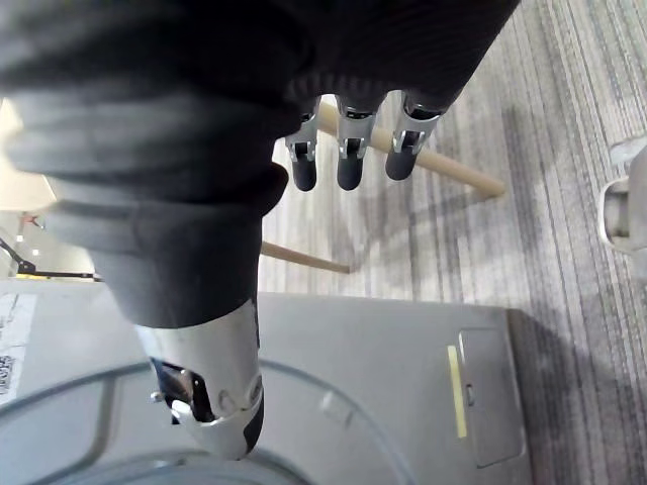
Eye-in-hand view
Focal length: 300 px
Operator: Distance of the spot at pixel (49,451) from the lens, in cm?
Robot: 17.6
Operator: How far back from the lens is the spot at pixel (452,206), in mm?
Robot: 541
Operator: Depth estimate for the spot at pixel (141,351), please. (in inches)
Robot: 8.2
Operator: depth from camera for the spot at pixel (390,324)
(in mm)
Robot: 316
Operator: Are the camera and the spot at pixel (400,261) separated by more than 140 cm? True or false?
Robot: false
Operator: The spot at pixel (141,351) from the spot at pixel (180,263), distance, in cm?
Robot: 19.9
